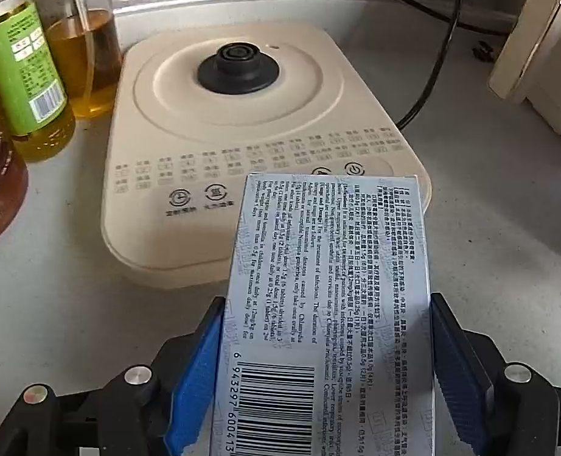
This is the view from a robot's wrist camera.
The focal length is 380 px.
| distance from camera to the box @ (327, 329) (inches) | 4 |
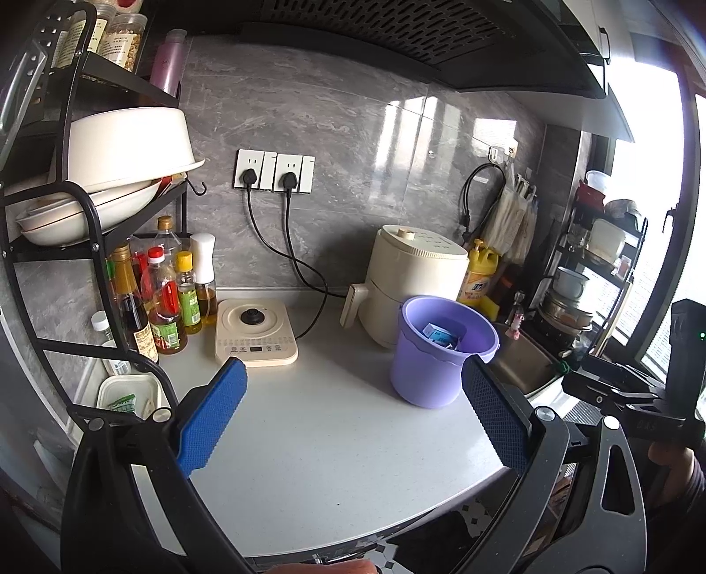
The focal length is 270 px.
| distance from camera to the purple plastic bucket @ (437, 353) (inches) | 16 |
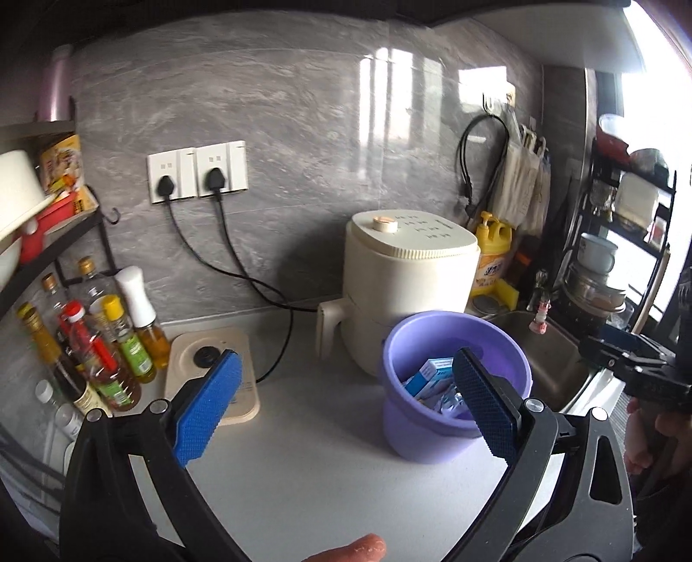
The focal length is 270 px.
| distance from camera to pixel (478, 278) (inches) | 25 |
